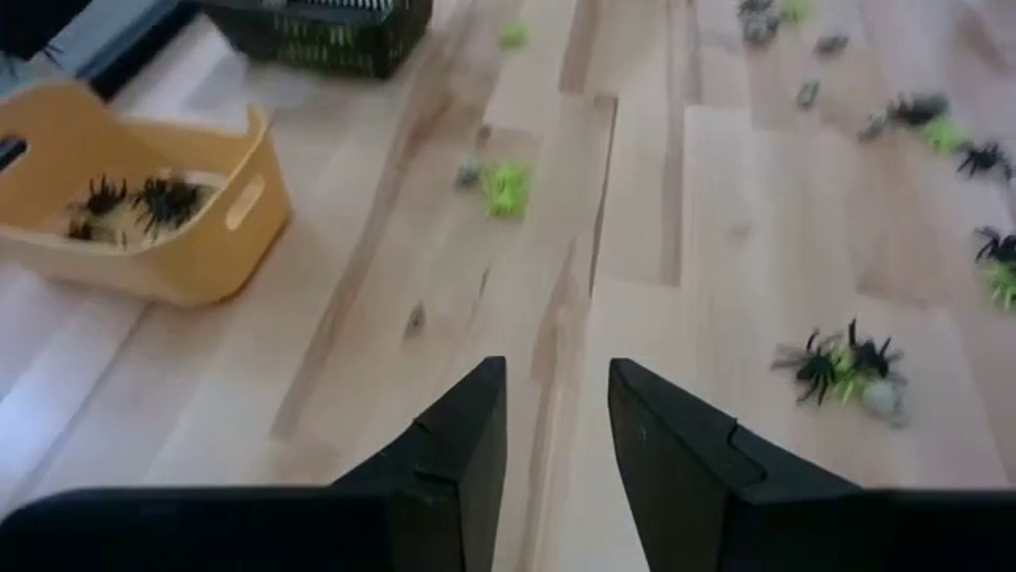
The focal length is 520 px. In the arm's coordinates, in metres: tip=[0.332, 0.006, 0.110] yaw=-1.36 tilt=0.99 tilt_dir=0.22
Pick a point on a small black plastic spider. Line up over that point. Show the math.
Small black plastic spider: at (873, 363)
Where the gripper would land: (544, 516)
Offset right in the picture: about 0.151 m
Offset up in the picture: about 0.063 m
Picture right, in the arm's axes = (cos(yaw), sin(yaw)) = (cos(-1.36), sin(-1.36)) = (0.209, -0.978)
Picture up, in the arm's axes = (-sin(yaw), cos(yaw)) = (0.978, 0.209)
Move = offset right * picture right + offset up * picture up = 0.151 * (0.209, -0.978) + 0.063 * (0.978, 0.209) = (0.093, -0.135) m
New position = tip + move = (0.332, 0.006) + (0.093, -0.135) = (0.425, -0.129) m
Length of the move = sqrt(0.093^2 + (-0.135)^2) = 0.164 m
Lined up already (within 0.02 m)? 0.164 >= 0.02, so no
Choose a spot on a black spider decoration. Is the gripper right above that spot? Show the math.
Black spider decoration: at (170, 197)
Where the gripper would land: (544, 516)
Offset right in the picture: about -0.214 m
Offset up in the picture: about 0.174 m
Picture right, in the arm's axes = (cos(yaw), sin(yaw)) = (cos(-1.36), sin(-1.36)) = (0.209, -0.978)
Picture up, in the arm's axes = (-sin(yaw), cos(yaw)) = (0.978, 0.209)
Move = offset right * picture right + offset up * picture up = -0.214 * (0.209, -0.978) + 0.174 * (0.978, 0.209) = (0.125, 0.246) m
New position = tip + move = (0.332, 0.006) + (0.125, 0.246) = (0.457, 0.252) m
Length of the move = sqrt(0.125^2 + 0.246^2) = 0.276 m
Lined up (within 0.02 m)? 0.276 >= 0.02, so no
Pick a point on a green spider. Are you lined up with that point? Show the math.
Green spider: at (943, 135)
Where the gripper would land: (544, 516)
Offset right in the picture: about 0.256 m
Offset up in the picture: about 0.217 m
Picture right, in the arm's axes = (cos(yaw), sin(yaw)) = (cos(-1.36), sin(-1.36)) = (0.209, -0.978)
Picture up, in the arm's axes = (-sin(yaw), cos(yaw)) = (0.978, 0.209)
Move = offset right * picture right + offset up * picture up = 0.256 * (0.209, -0.978) + 0.217 * (0.978, 0.209) = (0.266, -0.205) m
New position = tip + move = (0.332, 0.006) + (0.266, -0.205) = (0.598, -0.199) m
Length of the move = sqrt(0.266^2 + (-0.205)^2) = 0.336 m
Lined up (within 0.02 m)? 0.336 >= 0.02, so no
